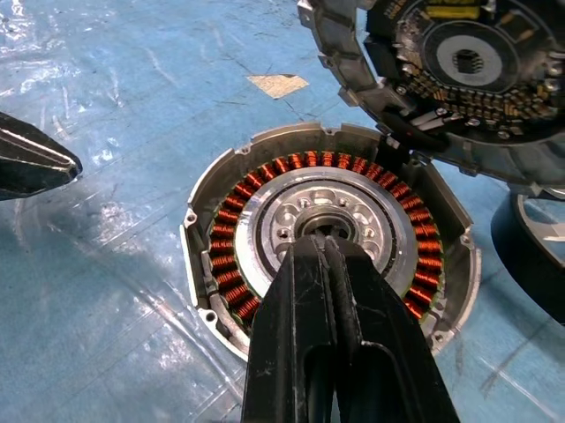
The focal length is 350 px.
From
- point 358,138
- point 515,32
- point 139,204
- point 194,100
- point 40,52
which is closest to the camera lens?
point 515,32

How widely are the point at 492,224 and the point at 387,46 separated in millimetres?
83

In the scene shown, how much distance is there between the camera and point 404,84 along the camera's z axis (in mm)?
109

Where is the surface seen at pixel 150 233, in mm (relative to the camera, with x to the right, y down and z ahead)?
(-55, 9, 151)

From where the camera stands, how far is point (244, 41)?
9.06 inches

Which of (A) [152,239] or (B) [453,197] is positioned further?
(A) [152,239]

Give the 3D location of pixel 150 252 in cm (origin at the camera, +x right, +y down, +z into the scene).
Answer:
(-5.3, 1.7, 14.6)

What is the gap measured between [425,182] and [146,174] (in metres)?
0.125

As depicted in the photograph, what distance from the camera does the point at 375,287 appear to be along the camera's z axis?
0.071 m

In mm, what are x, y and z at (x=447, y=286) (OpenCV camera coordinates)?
(53, 23, 109)

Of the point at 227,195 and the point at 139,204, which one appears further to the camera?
the point at 139,204

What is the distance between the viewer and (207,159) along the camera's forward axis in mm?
174

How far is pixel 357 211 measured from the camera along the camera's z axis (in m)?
0.122

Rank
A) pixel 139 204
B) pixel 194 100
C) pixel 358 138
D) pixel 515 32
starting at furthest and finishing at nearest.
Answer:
1. pixel 194 100
2. pixel 139 204
3. pixel 358 138
4. pixel 515 32

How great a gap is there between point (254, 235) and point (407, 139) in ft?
0.211

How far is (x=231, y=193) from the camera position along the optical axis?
5.19 inches

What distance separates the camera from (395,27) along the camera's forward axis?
9.2cm

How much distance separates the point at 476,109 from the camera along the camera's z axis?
98 mm

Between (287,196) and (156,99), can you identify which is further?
(156,99)

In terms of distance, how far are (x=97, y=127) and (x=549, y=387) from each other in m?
0.226

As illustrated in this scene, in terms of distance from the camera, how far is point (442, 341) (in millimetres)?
96

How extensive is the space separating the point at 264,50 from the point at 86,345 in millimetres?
192
